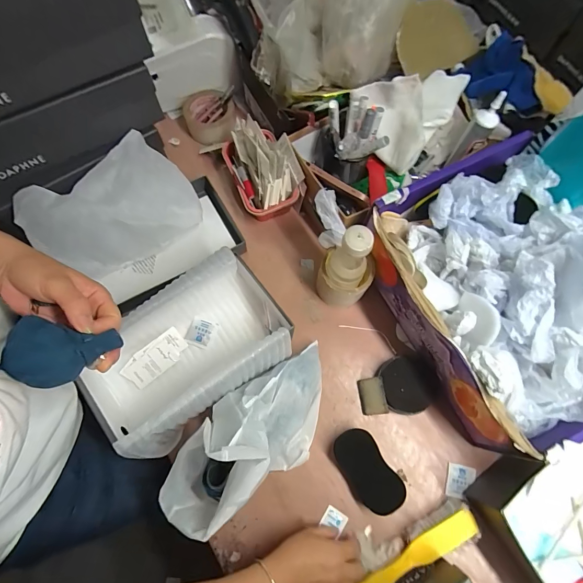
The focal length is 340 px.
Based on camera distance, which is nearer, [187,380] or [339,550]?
[339,550]

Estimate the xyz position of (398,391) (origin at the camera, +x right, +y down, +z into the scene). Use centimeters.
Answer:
(17.1, 16.3, 52.9)

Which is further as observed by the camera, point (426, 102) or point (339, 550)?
point (426, 102)

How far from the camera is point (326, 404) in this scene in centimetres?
54.6

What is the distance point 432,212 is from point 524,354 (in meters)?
0.23

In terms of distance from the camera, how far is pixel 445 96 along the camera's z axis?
1.917 ft

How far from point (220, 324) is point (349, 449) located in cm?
29.3

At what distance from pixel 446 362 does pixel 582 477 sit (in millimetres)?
273

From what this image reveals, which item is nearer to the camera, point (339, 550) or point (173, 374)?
point (339, 550)

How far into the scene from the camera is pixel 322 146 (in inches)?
26.09

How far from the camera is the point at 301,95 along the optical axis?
2.079 feet

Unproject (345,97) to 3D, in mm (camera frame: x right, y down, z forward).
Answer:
(96, -336, 620)

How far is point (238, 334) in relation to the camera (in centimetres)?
57.5

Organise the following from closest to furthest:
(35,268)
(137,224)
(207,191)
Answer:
(35,268)
(137,224)
(207,191)

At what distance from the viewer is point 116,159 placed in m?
0.57

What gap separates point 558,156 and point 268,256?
1.587 ft

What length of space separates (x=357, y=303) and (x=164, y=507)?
1.385 feet

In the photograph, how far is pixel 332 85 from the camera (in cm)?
63.6

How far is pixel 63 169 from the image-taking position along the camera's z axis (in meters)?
0.57

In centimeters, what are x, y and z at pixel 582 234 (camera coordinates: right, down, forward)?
(36.8, -7.0, 43.5)

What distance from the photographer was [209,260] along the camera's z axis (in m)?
0.53

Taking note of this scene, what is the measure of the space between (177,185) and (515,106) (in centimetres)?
58.7

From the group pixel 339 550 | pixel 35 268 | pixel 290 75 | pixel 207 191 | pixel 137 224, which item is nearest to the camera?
pixel 35 268
